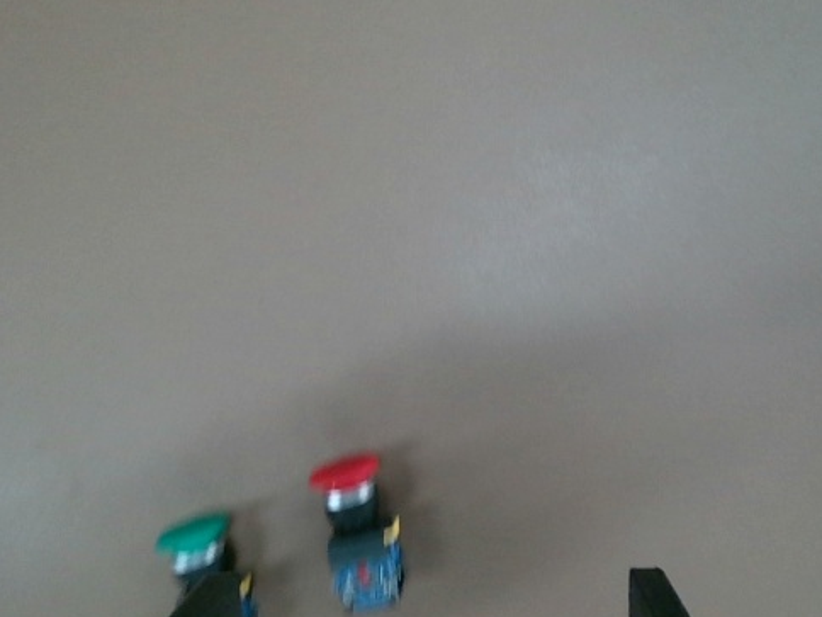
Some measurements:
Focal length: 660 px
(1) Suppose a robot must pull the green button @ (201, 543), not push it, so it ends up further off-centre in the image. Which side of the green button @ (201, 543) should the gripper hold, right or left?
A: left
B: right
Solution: A
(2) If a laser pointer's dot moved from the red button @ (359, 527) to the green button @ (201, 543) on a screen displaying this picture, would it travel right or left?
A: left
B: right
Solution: A
